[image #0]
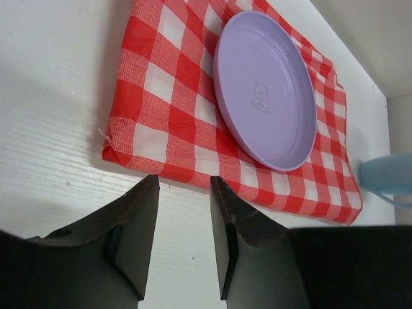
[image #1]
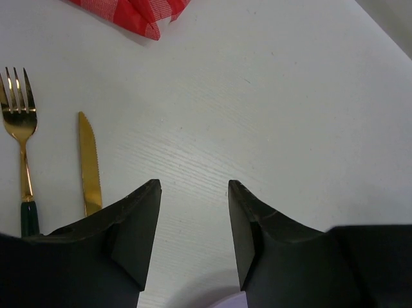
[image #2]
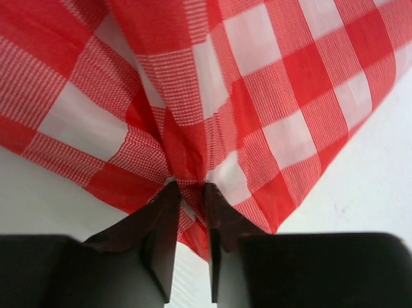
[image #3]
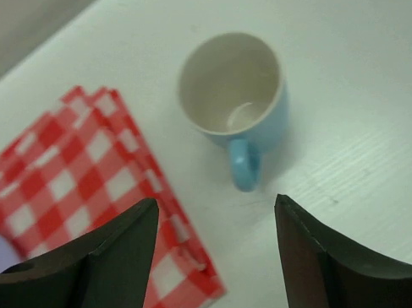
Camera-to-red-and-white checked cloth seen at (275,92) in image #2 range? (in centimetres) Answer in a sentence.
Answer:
In camera coordinates, the red-and-white checked cloth seen at (275,92) in image #2 has a depth of 17.3cm.
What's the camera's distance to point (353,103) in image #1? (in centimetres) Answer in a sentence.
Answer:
The camera is separated from point (353,103) in image #1 by 42.3cm.
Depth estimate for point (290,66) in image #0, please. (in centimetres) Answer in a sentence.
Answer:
Seen from the camera, point (290,66) in image #0 lies at a depth of 40.5cm.
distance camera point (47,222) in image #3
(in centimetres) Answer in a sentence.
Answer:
The distance from the camera to point (47,222) in image #3 is 38.1cm.
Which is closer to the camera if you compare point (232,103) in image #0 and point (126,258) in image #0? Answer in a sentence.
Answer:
Between point (232,103) in image #0 and point (126,258) in image #0, the one that comes first in depth is point (126,258) in image #0.
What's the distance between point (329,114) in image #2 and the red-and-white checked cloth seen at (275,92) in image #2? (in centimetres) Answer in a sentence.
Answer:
The distance separating point (329,114) in image #2 and the red-and-white checked cloth seen at (275,92) in image #2 is roughly 4.6cm.
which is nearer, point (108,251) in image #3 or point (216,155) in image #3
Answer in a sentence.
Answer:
For point (108,251) in image #3 versus point (216,155) in image #3, closer to the camera is point (108,251) in image #3.
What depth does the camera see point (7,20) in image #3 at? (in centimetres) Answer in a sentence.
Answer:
Point (7,20) in image #3 lies at roughly 44.2cm from the camera.
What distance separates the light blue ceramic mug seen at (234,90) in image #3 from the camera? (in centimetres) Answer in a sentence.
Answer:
From where the picture was taken, the light blue ceramic mug seen at (234,90) in image #3 is about 31.5cm away.
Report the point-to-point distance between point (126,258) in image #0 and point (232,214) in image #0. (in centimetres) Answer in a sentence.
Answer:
The distance of point (126,258) in image #0 from point (232,214) in image #0 is about 3.5cm.
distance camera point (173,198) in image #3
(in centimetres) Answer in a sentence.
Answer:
Along the camera's viewing axis, point (173,198) in image #3 is 34.0cm out.
